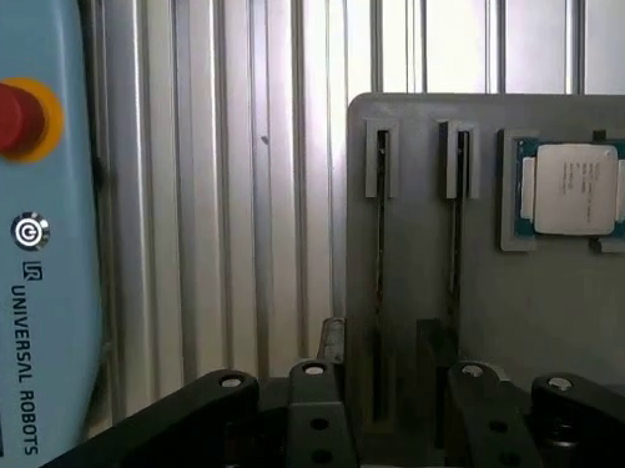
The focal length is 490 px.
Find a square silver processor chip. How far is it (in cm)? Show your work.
Pixel: (575, 174)
Edge pixels: (574, 235), (577, 144)
Span in pixels = sqrt((577 - 574)**2 + (235 - 144)**2) = 91 px
Actual span ~ 4.2 cm
Depth = focal length * actual span / span in pixels = 490 * 4.2 / 91 = 22.6 cm
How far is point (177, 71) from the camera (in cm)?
25.1
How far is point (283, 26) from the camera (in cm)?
24.6
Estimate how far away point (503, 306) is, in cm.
24.2
